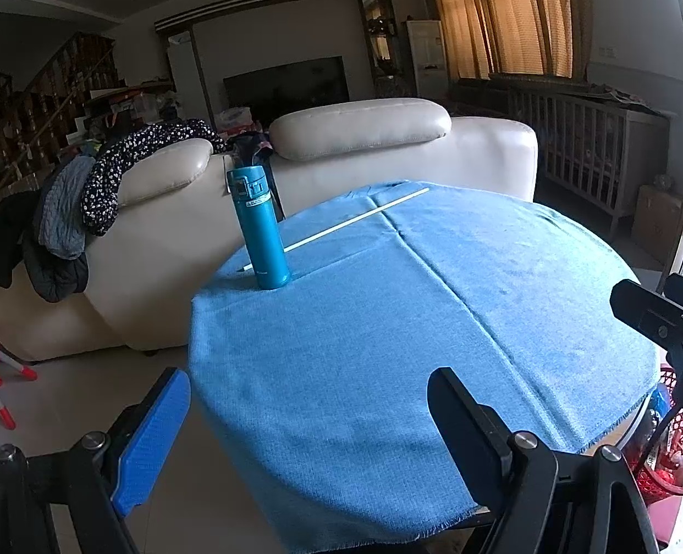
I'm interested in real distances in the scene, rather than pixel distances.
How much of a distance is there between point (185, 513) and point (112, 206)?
3.066ft

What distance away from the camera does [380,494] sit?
27.9 centimetres

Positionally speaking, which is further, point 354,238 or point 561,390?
point 354,238

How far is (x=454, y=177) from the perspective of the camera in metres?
0.97

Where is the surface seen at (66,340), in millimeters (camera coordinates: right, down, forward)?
(-1272, 300, 1174)

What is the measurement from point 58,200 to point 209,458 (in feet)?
3.12

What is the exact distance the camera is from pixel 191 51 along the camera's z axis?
3.55 metres

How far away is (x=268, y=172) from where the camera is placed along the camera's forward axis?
2.941ft

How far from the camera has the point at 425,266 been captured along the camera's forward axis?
0.61m

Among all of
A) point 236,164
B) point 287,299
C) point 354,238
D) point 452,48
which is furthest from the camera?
point 452,48

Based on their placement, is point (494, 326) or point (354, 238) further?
point (354, 238)

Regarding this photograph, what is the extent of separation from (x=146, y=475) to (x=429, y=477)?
298 mm

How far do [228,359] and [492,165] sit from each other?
94.4 cm

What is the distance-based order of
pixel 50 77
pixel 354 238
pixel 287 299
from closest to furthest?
pixel 287 299 < pixel 354 238 < pixel 50 77

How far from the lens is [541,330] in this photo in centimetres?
42.9

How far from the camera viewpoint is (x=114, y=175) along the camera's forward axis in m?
0.76

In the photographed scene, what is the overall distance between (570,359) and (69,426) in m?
1.64

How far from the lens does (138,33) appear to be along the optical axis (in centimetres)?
317.6

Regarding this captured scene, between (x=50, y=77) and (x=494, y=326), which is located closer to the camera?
(x=494, y=326)

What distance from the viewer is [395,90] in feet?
14.29

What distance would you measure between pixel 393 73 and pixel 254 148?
437.7 centimetres

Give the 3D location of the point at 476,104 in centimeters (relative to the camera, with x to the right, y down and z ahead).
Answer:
(160.0, -197.4, 331.2)

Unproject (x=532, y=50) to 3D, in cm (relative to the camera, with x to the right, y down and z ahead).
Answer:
(191.0, -215.2, 232.1)
